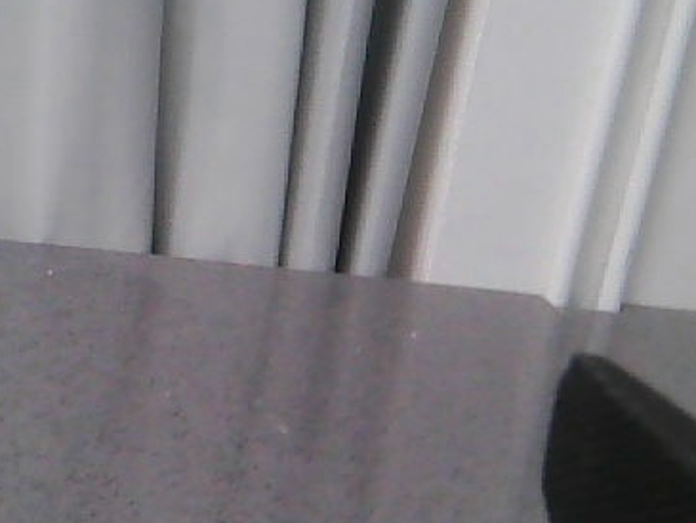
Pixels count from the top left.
Measured from the camera, the surface at x=355, y=380 sits behind the surface at x=597, y=512 by 517 millimetres.
Between the surface at x=355, y=380 and the surface at x=185, y=455, the distance is 158 millimetres.
Of the surface at x=0, y=140 and the surface at x=185, y=455, the lower depth value goes to the surface at x=185, y=455.
The camera is separated from the surface at x=443, y=268 by 845 millimetres.
The surface at x=107, y=42 is at a depth of 712 millimetres.
The surface at x=599, y=125 lies at a distance from the surface at x=597, y=512 of about 740 millimetres.
The estimated depth of the surface at x=599, y=125 from the camera is 812 millimetres.
